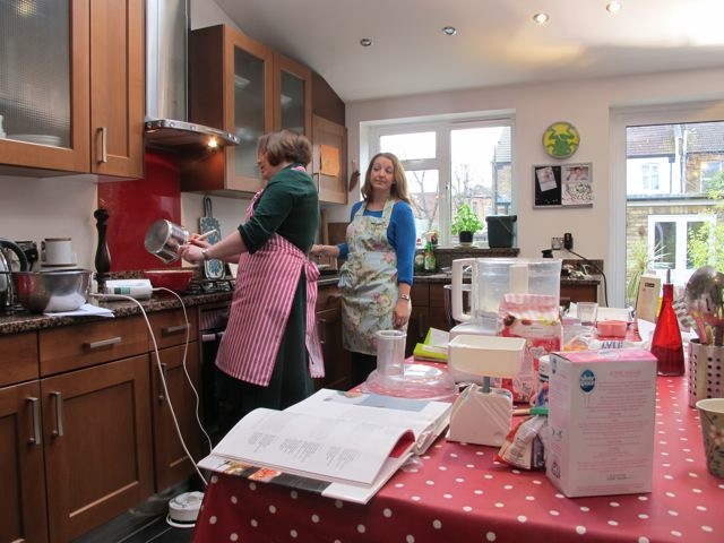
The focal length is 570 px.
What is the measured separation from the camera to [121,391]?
194cm

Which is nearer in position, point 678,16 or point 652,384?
point 652,384

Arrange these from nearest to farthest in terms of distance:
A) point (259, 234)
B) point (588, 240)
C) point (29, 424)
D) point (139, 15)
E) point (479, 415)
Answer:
point (479, 415), point (29, 424), point (259, 234), point (139, 15), point (588, 240)

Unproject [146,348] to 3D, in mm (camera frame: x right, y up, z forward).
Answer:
(-762, -274, 2025)

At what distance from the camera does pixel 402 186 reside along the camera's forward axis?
2.47 m

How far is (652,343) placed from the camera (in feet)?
4.43

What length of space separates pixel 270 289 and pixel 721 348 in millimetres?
1406

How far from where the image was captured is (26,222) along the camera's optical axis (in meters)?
2.25

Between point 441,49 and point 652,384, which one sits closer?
point 652,384

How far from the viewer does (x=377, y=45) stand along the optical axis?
3.43 m

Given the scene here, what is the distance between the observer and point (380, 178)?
95.6 inches

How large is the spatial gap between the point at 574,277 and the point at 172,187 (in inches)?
90.1

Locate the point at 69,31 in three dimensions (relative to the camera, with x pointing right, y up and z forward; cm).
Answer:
(-105, 86, 205)

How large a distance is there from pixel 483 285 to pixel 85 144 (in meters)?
1.57

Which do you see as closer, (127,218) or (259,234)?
(259,234)

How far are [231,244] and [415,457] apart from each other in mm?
1350

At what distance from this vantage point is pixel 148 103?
2.41m

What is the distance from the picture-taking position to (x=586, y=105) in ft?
11.7

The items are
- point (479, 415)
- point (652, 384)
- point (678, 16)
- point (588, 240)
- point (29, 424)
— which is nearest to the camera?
point (652, 384)

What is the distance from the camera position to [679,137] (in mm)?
3621

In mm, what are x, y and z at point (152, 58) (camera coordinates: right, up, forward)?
(-888, 902, 2424)

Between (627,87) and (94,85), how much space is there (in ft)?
9.76

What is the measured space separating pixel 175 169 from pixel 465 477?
2.57 metres
